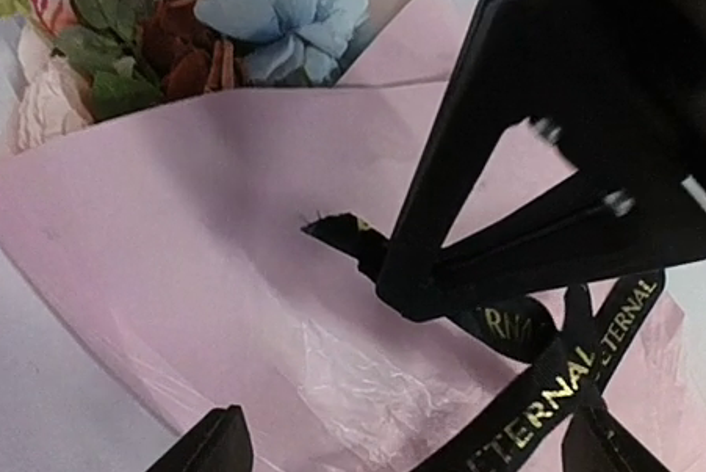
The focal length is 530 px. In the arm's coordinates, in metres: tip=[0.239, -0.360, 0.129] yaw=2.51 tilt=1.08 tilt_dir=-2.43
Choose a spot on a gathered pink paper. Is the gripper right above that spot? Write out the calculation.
Gathered pink paper: pixel (154, 221)
Where the gripper would land: (313, 451)
Error right in the picture ≈ -0.065 m
Error up in the picture ≈ 0.065 m
Picture right, in the arm's axes = (cos(yaw), sin(yaw)) = (cos(2.51), sin(2.51)) = (-0.807, 0.590)
Picture up, in the arm's axes = (-sin(yaw), cos(yaw)) = (-0.590, -0.807)
Move = error right × picture right + error up × picture up = -0.065 × (-0.807, 0.590) + 0.065 × (-0.590, -0.807) = (0.014, -0.091) m
New position = tip + move = (0.239, -0.360) + (0.014, -0.091) = (0.253, -0.451) m
Distance to move = √(0.014² + (-0.091)²) = 0.092 m
Lined up (within 0.02 m)? 0.092 ≥ 0.02, so no
